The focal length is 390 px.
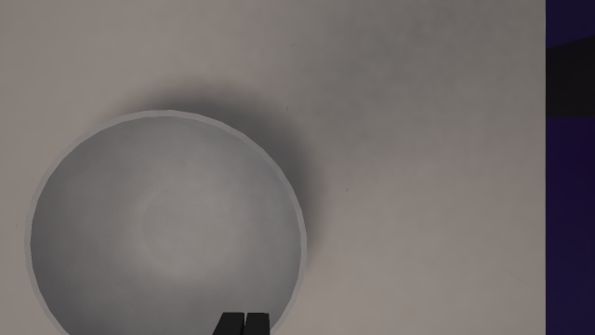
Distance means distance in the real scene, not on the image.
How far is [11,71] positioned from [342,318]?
252 millimetres

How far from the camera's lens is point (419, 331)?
259mm

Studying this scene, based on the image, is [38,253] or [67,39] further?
[67,39]

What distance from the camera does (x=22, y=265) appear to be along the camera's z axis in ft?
0.792

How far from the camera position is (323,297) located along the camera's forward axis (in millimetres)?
253

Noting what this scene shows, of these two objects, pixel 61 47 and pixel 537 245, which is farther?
pixel 537 245

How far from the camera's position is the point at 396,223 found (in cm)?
25.0

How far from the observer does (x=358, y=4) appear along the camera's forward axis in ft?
0.766

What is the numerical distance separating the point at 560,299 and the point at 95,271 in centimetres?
123.2

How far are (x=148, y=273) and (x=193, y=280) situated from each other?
2.8cm

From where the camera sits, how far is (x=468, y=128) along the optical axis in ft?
0.804

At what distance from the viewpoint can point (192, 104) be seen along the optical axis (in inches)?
9.27

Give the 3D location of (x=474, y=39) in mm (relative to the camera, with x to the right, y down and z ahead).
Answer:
(108, -78, 239)

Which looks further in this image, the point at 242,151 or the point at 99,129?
the point at 242,151

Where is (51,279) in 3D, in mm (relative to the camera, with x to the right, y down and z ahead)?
(-128, 59, 204)

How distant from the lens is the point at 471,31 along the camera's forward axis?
0.782 ft

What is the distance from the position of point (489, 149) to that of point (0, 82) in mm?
299

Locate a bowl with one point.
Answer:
(164,229)
